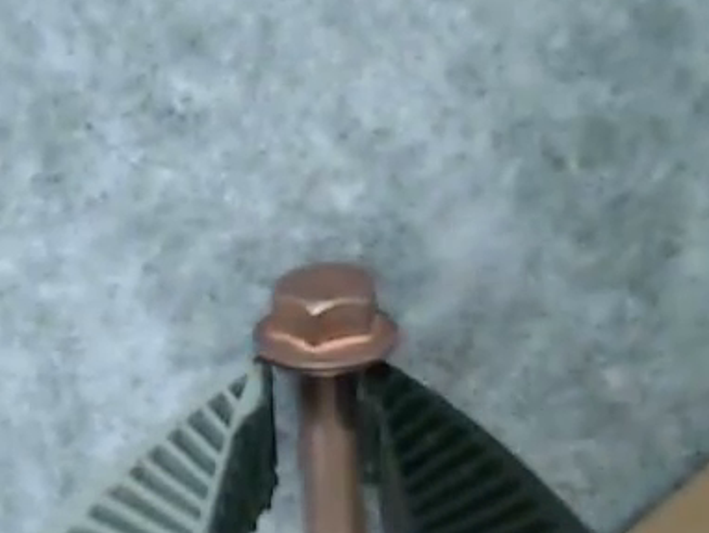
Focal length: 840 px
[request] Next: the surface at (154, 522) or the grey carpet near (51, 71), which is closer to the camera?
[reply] The surface at (154, 522).
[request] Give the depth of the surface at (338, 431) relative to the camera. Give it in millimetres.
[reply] 124 millimetres.
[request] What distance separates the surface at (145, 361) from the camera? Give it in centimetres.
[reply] 13.5 centimetres.
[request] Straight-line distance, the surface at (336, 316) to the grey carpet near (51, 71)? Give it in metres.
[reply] 0.054 metres.
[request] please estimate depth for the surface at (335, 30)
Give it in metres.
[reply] 0.125 metres.
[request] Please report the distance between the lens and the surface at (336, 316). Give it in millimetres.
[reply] 115 millimetres.
